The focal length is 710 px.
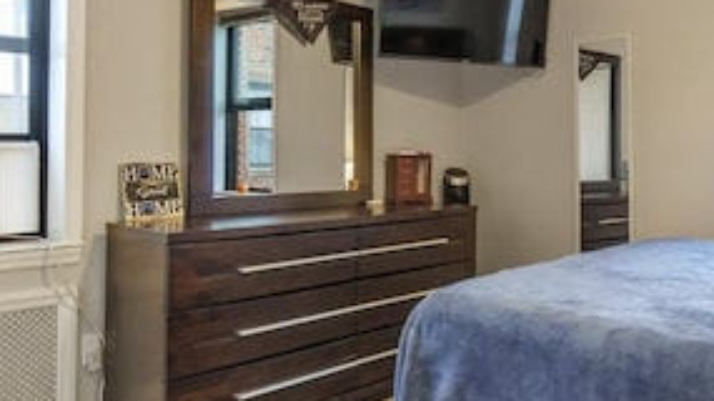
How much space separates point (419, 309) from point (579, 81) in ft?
7.46

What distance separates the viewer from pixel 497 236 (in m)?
4.24

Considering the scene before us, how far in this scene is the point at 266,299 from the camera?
295 centimetres

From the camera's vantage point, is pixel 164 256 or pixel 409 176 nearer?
pixel 164 256

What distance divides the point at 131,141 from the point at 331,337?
117 centimetres

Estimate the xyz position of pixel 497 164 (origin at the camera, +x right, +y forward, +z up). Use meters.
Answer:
(0.85, 4.20, 0.22)

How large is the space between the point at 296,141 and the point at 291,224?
0.70m

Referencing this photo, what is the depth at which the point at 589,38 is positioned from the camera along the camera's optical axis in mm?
3658

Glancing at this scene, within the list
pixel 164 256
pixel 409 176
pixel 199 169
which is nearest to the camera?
pixel 164 256

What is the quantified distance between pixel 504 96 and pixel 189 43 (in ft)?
6.02

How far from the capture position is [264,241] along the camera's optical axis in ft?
9.59

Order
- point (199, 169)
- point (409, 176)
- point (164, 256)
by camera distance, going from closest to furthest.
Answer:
point (164, 256) → point (199, 169) → point (409, 176)

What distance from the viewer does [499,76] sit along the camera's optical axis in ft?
13.6

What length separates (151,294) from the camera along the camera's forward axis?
9.17ft

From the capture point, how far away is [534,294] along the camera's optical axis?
6.01 ft

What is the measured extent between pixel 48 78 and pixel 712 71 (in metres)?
2.89

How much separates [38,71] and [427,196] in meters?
1.95

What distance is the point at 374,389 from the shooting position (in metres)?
3.35

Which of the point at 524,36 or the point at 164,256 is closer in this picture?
the point at 164,256

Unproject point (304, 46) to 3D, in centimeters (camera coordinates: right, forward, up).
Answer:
(-25, 359, 77)

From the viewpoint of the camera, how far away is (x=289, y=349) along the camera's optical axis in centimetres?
303

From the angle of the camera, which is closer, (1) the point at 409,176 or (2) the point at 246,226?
(2) the point at 246,226

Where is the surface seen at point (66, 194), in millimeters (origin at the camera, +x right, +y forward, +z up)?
(-1085, 2980, 38)
